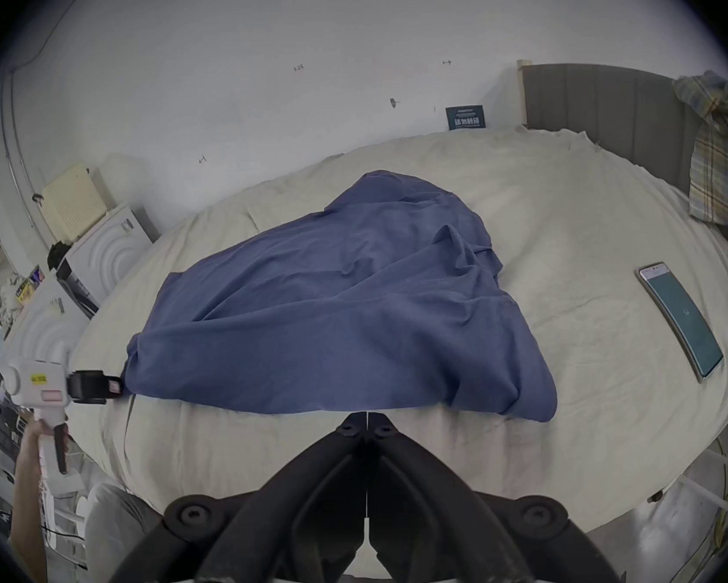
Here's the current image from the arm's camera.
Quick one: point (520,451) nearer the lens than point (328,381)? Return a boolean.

true

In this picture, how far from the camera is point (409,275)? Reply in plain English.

Along the camera's viewing axis, point (409,275) is 0.25 meters out.

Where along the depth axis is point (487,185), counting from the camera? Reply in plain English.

Relative to the camera, point (487,185) sits at a depth of 0.38 meters.

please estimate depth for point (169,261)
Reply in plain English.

Seen from the camera, point (169,261) lies at a depth of 0.62 meters.

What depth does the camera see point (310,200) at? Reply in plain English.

The depth of point (310,200) is 0.55 meters.

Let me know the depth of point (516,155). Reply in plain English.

Looking through the camera, point (516,155) is about 0.46 meters away.

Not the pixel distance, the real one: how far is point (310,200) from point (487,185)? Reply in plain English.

Point (310,200) and point (487,185) sit about 0.39 meters from each other.

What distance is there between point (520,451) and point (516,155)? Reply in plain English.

Point (520,451) and point (516,155) sit about 0.61 meters from each other.

